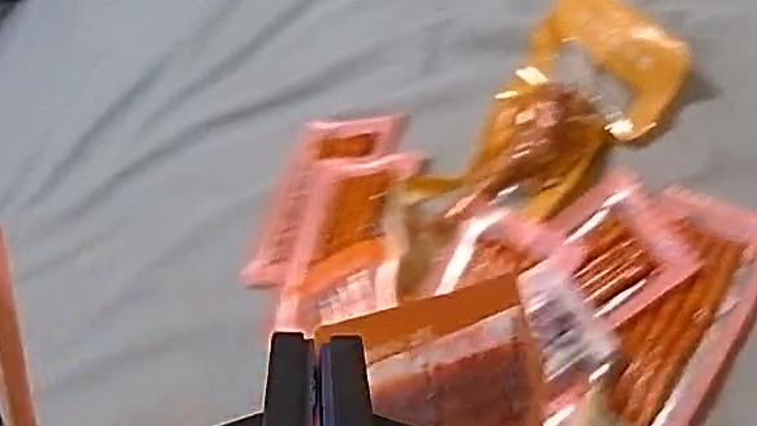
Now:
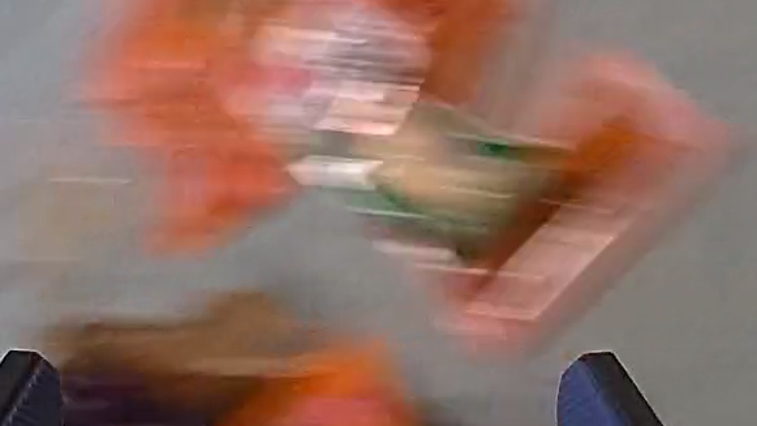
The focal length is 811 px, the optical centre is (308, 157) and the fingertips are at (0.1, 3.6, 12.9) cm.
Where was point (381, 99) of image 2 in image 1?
[554, 388]
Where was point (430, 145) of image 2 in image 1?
out of view
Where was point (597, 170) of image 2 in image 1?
out of view
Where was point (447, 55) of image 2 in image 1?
[631, 348]
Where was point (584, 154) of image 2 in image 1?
out of view
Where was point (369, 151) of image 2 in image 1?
out of view
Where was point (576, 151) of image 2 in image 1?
out of view
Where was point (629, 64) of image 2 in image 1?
out of view
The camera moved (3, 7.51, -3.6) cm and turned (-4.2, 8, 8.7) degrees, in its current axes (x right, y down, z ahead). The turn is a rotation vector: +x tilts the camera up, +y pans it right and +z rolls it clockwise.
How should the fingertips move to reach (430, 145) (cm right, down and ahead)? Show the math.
Same point in image 1: out of view, so can't triangulate
Depth ≈ 30.6 cm
Right of the camera = (x − centre x) × depth ÷ focal length = (430 − 308) × 30.6 ÷ 811 = 4.6 cm
Down from the camera = (y − centre y) × depth ÷ focal length = (145 − 157) × 30.6 ÷ 811 = -0.5 cm
Offset = (right, down, depth) − fingertips = (4.6, -0.5, 30.6) − (0.1, 3.6, 12.9) = (4.5, -4.1, 17.7) cm
Would the fingertips close on that exact spot? no
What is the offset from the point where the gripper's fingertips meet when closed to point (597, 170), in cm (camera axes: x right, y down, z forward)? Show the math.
Same point in image 1: out of view, so can't triangulate
Depth ≈ 26.2 cm
Right of the camera ≈ 9.8 cm
Down from the camera ≈ 0.4 cm
Offset = (right, down, depth) − fingertips = (9.8, 0.4, 26.2) − (0.1, 3.6, 12.9) = (9.7, -3.2, 13.3) cm
Would the fingertips close on that exact spot? no
